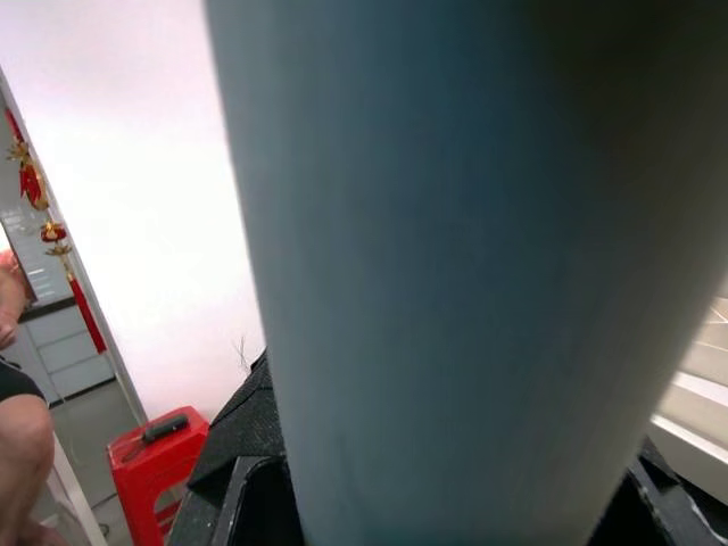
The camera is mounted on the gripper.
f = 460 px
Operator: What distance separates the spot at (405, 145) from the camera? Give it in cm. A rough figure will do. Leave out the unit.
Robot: 4
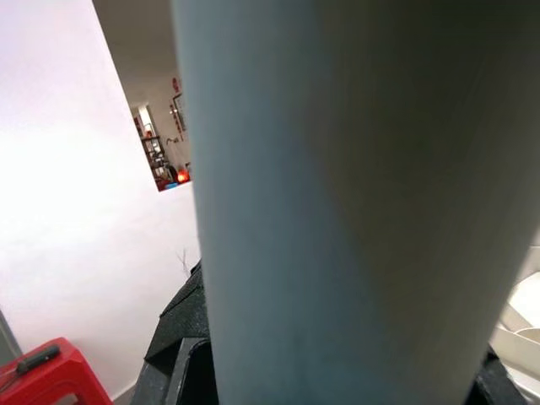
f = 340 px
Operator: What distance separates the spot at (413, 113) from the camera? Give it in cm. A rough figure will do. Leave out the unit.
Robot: 4
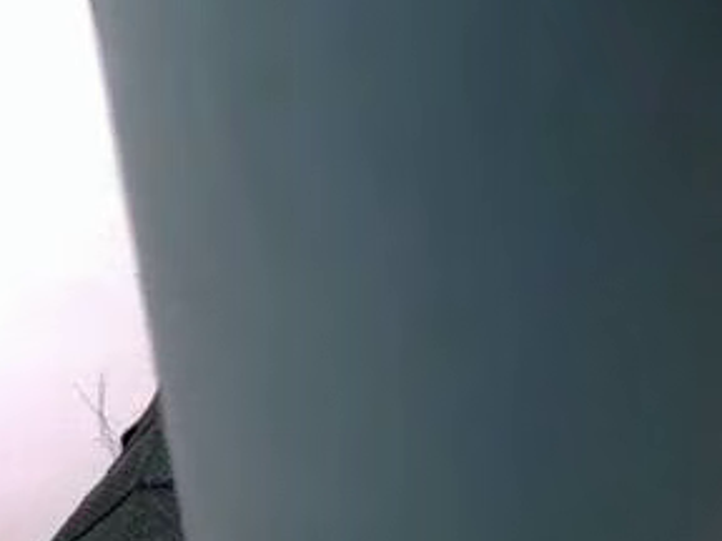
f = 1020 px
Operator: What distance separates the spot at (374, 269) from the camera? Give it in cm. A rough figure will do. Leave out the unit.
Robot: 5
